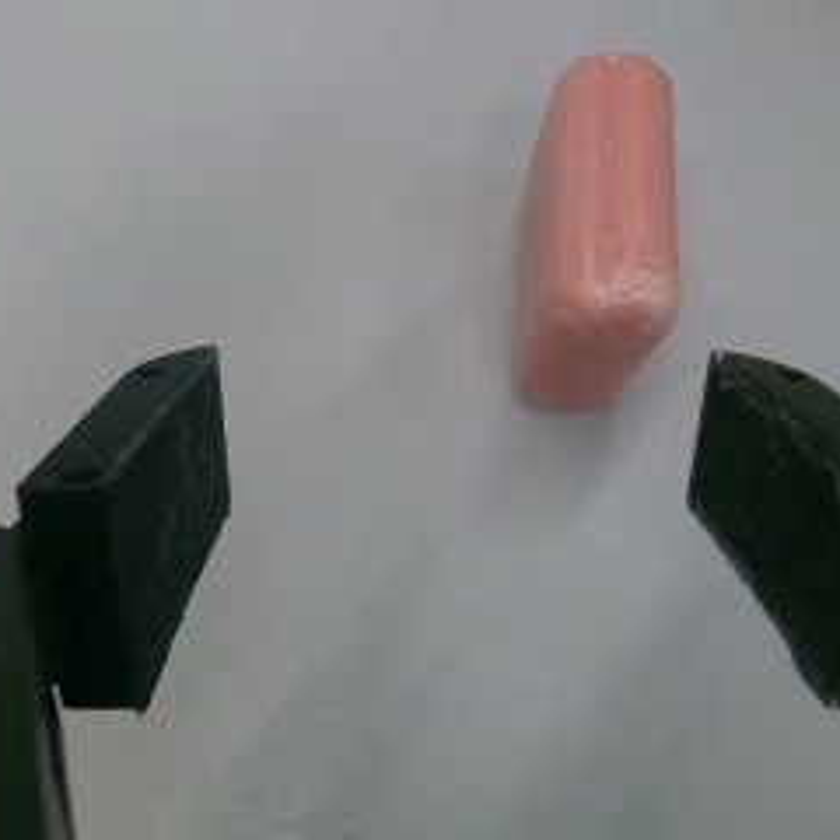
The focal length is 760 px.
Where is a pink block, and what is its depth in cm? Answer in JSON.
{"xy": [600, 229], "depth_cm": 16.5}
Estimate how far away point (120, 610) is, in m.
0.078
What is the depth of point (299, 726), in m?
0.174
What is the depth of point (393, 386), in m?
0.207
